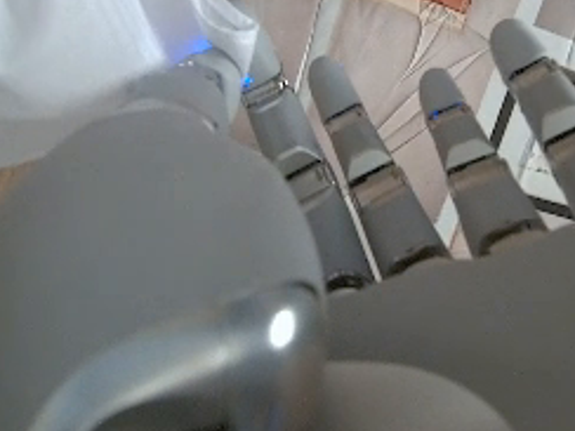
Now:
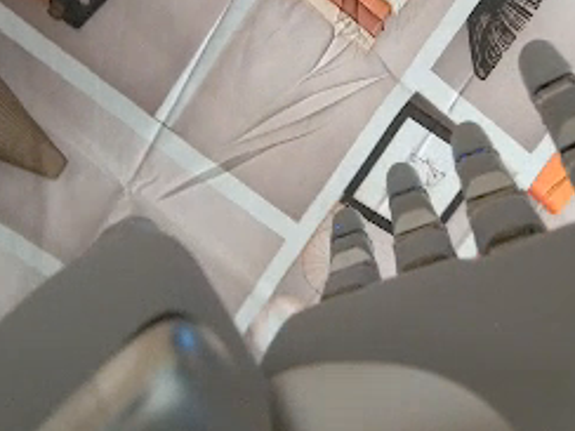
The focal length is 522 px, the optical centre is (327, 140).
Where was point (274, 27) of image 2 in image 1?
[361, 36]
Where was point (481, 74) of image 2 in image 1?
out of view
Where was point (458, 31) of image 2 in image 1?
out of view
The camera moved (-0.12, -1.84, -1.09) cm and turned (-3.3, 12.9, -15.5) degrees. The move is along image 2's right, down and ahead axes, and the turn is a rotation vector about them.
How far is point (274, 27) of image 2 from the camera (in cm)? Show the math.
Match in image 1: (361, 36)
Lens distortion: small, but non-square pixels can throw off triangulation
Depth: about 44.8 cm
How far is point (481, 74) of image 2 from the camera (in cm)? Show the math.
Match in image 1: out of view, so can't triangulate
Depth: about 47.3 cm
